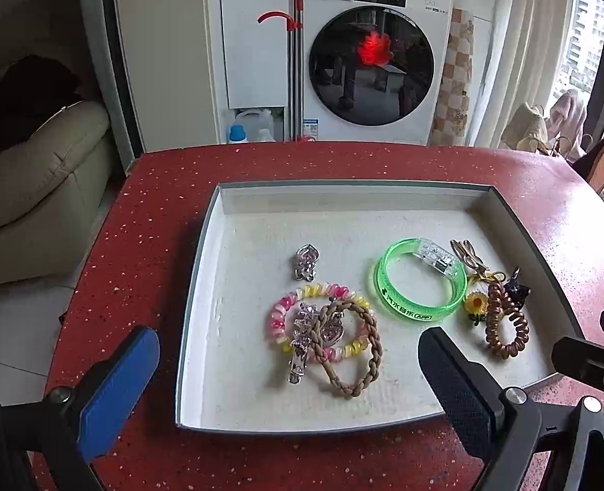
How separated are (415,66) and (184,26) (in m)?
0.847

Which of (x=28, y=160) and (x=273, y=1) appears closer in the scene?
(x=28, y=160)

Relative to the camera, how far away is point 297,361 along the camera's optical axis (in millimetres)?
183

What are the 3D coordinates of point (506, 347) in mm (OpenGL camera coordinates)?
(150, -75, -184)

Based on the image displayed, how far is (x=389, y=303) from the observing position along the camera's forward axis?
0.224m

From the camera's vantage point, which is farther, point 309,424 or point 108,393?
point 309,424

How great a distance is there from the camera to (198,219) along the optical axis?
0.295 meters

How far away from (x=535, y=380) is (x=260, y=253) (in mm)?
252

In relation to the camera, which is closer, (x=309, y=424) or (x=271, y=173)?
(x=309, y=424)

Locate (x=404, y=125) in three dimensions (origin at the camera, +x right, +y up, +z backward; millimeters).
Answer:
(431, 498, -1193)

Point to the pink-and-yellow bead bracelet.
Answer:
[280,323]

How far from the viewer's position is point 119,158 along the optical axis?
3.186 ft

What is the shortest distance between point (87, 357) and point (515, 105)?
1371 mm

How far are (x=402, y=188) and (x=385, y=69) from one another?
0.973 meters

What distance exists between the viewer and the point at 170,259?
0.848 feet

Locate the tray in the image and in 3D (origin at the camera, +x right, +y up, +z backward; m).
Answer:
(204, 257), at (-0.073, -0.009, -0.226)

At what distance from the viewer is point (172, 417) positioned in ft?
0.541

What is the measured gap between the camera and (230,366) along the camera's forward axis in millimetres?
191

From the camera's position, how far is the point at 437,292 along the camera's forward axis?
0.766 ft
